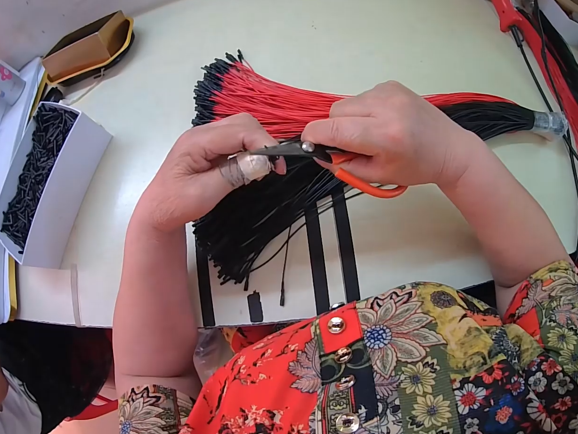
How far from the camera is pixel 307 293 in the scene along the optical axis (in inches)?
11.86

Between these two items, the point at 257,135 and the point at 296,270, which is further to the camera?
the point at 296,270

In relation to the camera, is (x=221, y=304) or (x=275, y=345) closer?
(x=275, y=345)

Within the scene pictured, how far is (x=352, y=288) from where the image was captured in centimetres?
29.9

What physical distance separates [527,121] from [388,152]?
1.010 ft

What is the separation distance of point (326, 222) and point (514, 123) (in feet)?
0.976

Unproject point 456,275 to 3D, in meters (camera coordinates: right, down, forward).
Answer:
(0.195, 0.067, 0.292)

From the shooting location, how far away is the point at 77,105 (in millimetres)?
397

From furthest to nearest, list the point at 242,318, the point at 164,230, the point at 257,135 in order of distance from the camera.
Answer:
the point at 242,318
the point at 164,230
the point at 257,135

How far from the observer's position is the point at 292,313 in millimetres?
297

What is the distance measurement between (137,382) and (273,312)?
6.65 inches

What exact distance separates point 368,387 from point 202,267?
22.3 cm

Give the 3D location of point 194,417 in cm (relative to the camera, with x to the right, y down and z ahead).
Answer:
(-8.1, 17.1, 19.5)

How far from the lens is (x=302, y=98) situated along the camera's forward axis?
0.336 metres

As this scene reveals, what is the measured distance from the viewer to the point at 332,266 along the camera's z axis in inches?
12.00

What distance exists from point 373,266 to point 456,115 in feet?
0.682

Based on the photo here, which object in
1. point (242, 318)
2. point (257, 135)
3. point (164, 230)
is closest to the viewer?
point (257, 135)

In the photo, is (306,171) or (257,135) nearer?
(257,135)

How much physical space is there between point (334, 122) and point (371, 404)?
0.615 ft

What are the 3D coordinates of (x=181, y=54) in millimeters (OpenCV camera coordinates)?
(-170, -257, 385)

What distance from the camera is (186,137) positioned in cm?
19.4

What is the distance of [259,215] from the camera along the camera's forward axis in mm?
304

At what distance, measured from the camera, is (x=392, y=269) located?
11.88 inches
